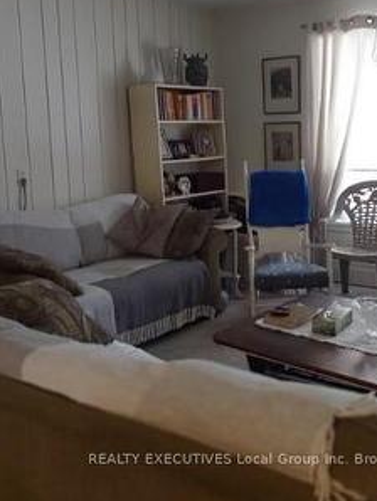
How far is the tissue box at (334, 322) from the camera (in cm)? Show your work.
Edges: (311, 320), (352, 320)
Actual span ≈ 18.4 cm
Span in the image = 352 - 311 = 41 px
Focal length ≈ 590 px
Depth = focal length · actual span / span in the image = 590 · 18.4 / 41 = 264.8 cm
